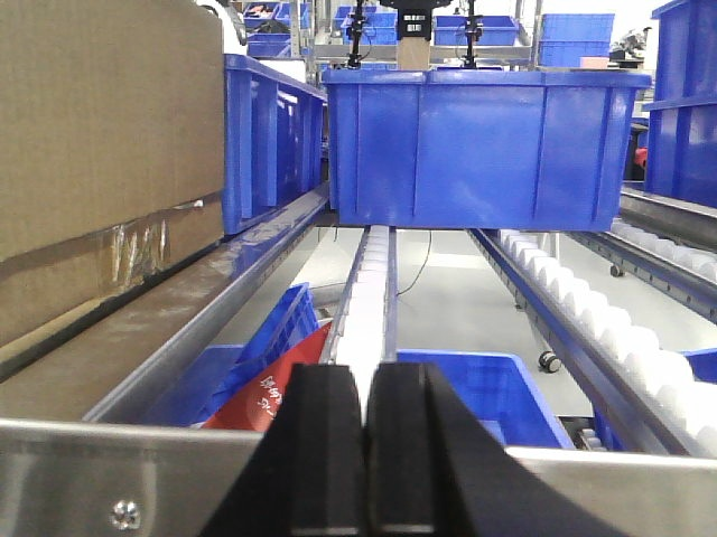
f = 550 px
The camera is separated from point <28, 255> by 0.248m.
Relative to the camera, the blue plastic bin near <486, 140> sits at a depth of 0.612m.
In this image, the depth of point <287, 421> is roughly 0.093m.
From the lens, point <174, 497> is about 0.172m away.
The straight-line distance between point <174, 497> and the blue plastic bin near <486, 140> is 0.522m.
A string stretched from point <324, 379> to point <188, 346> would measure 0.190m.
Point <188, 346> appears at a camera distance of 0.277m.
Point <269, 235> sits 0.545m from the camera.
